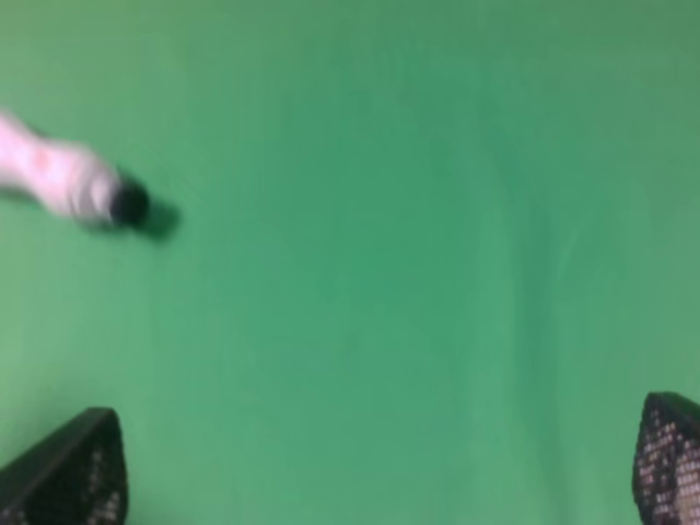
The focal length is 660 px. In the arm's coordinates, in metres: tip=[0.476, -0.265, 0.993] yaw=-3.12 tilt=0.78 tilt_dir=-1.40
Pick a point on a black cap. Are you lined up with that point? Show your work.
Black cap: at (129, 205)
Where the gripper would land if lowered vertically: (421, 495)
Error right in the picture ≈ -0.165 m
Error up in the picture ≈ 0.165 m
Picture right, in the arm's axes = (cos(yaw), sin(yaw)) = (cos(-3.12), sin(-3.12)) = (-1.000, -0.022)
Picture up, in the arm's axes = (-sin(yaw), cos(yaw)) = (0.022, -1.000)
Move = error right * picture right + error up * picture up = -0.165 * (-1.000, -0.022) + 0.165 * (0.022, -1.000) = (0.169, -0.161) m
Goal = tip + move = (0.476, -0.265) + (0.169, -0.161) = (0.645, -0.426) m
Distance to move = sqrt(0.169^2 + (-0.161)^2) = 0.233 m
Lined up (within 0.02 m)? 0.233 >= 0.02, so no
